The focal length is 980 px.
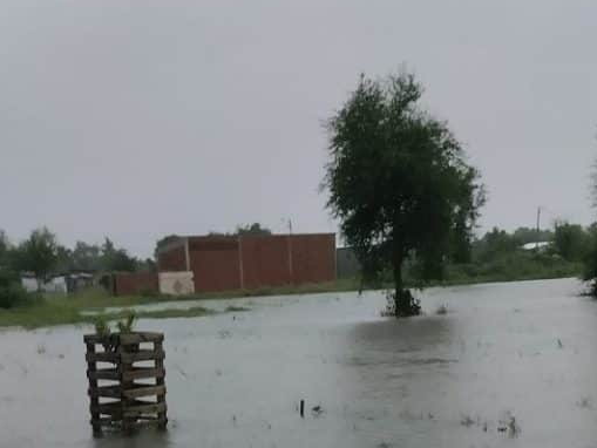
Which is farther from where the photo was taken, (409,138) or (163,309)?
(163,309)

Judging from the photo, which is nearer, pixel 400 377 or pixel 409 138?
pixel 400 377

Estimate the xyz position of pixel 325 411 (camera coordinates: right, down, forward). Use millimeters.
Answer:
(408, 2835, 14845)

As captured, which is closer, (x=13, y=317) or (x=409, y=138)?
(x=409, y=138)

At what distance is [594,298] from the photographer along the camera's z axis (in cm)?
4770

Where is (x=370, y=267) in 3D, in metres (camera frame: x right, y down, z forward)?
(2.98, 1.83, 40.85)

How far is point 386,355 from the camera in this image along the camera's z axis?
76.1ft

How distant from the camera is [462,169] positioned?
4066 centimetres

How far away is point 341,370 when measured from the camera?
20.6m

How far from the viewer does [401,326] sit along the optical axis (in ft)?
110

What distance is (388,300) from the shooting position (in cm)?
4125

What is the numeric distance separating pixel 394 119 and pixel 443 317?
26.7 feet

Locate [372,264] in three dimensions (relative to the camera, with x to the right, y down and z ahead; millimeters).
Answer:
(3066, 1678, 40725)

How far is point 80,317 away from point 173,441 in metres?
36.3

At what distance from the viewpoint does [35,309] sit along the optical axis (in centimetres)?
5695

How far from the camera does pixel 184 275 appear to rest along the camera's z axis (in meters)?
80.0

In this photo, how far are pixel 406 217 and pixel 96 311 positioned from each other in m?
23.3

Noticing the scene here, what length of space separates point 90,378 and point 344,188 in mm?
26391

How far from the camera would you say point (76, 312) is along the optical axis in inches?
2049

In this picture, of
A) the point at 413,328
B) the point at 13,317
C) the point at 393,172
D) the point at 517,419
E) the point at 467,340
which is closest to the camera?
the point at 517,419

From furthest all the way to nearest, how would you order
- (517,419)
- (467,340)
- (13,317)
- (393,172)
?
(13,317) → (393,172) → (467,340) → (517,419)

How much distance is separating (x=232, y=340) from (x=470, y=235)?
16.0m

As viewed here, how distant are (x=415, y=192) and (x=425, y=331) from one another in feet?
30.6
